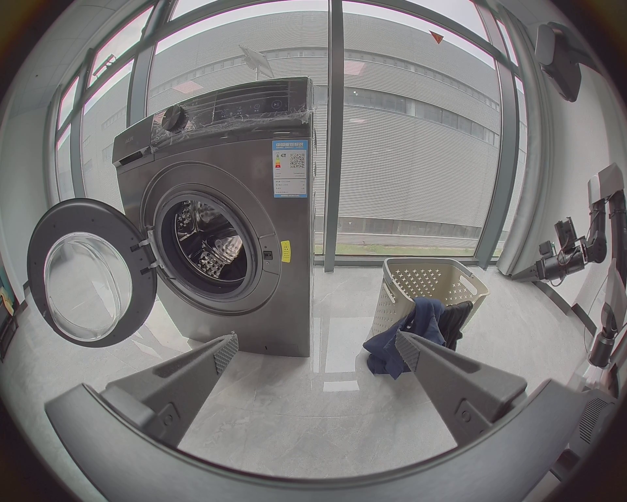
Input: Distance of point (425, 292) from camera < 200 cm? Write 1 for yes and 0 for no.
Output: 1
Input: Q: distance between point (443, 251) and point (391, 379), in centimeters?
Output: 126.3
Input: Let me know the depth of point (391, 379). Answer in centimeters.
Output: 51.0
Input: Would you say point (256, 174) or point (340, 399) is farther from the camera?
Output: point (340, 399)
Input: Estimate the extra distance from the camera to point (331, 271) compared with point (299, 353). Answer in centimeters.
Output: 59.7
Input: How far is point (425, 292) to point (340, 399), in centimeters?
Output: 58.1
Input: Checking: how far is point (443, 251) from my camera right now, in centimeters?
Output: 128.7
